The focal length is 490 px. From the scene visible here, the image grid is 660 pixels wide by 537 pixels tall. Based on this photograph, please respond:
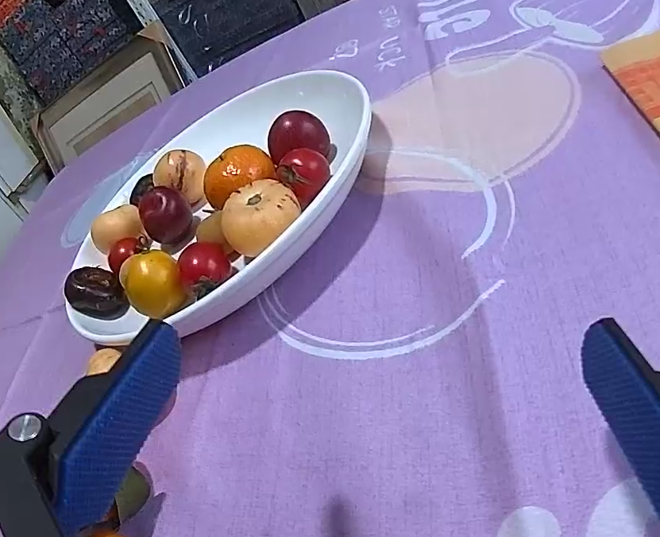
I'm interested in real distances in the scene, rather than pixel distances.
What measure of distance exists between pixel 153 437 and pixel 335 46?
441 millimetres

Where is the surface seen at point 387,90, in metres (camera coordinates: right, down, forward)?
(0.044, -0.140, 0.366)

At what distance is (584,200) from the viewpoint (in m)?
0.198

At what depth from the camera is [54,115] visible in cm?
144.3

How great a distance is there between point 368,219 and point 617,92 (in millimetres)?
163

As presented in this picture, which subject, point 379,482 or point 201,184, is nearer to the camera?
point 379,482

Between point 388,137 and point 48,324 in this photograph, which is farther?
point 48,324

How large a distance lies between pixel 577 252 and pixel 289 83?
10.89 inches

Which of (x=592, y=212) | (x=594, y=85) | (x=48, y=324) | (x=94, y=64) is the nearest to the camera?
(x=592, y=212)

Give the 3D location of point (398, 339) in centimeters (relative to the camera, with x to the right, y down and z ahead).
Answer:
(2.8, 3.0, 20.5)

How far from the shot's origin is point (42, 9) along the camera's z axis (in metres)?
1.305

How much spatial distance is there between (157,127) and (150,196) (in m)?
0.365

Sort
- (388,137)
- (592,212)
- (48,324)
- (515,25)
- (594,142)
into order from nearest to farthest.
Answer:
(592,212)
(594,142)
(388,137)
(515,25)
(48,324)

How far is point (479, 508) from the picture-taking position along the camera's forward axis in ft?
0.462

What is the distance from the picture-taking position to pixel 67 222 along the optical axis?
572mm

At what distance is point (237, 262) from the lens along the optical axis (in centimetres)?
28.6

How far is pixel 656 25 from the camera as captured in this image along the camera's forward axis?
0.246 metres

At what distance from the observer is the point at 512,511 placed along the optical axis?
0.135m

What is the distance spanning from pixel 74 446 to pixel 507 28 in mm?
399

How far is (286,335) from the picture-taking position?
0.791 feet

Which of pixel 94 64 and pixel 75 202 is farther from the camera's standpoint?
pixel 94 64

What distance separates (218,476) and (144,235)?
211mm

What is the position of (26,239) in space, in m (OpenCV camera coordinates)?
(-0.462, -0.024, 0.639)
